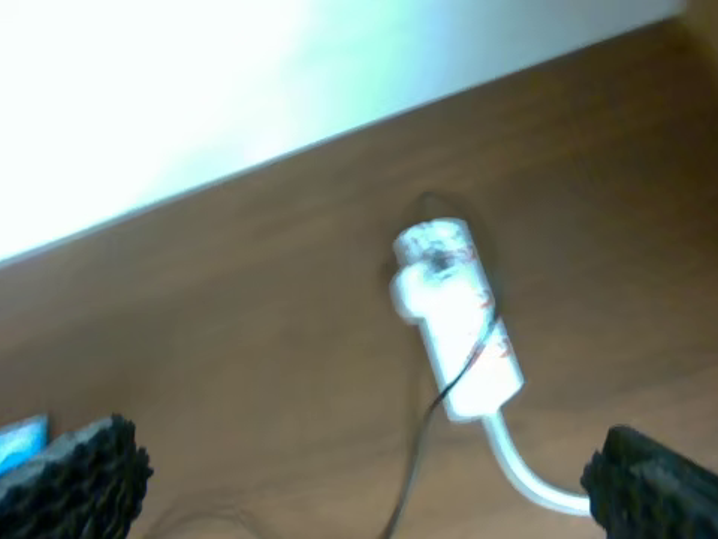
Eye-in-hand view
The spot at (210, 460) has a depth from the camera of 513 mm.
The spot at (284, 142) has a depth from the camera of 652 mm.
The spot at (355, 259) has a depth from the camera of 582 mm.
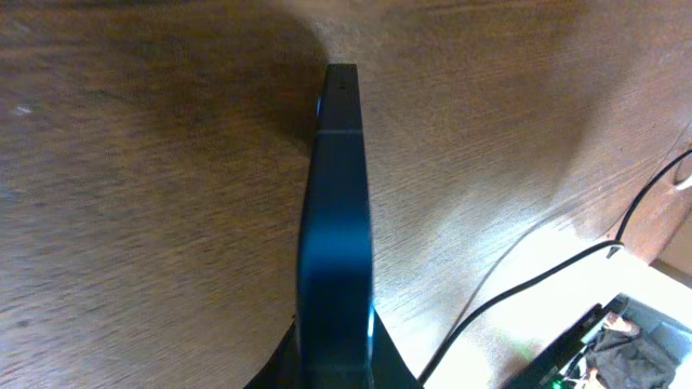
The spot at (35, 106) has a depth from the camera of 67 mm.
The spot at (181, 128) has a depth from the camera of 84 mm.
The spot at (331, 54) has a depth from the camera of 97 mm.
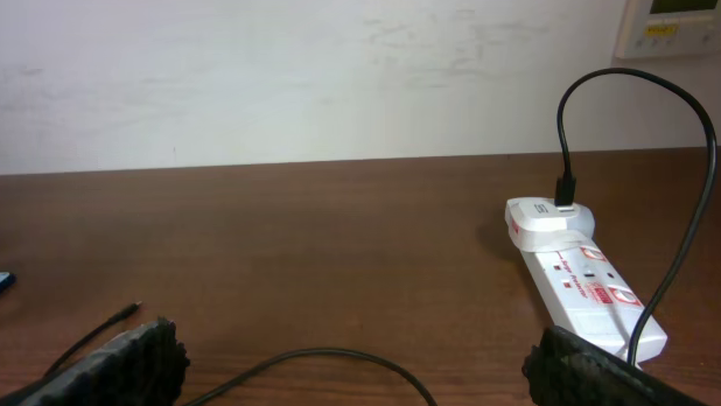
The spot at (368, 32) has a depth from the camera of 537 mm.
The spot at (163, 229) has a depth from the camera of 480 mm.
The spot at (272, 64) has a depth from the camera of 564 mm.
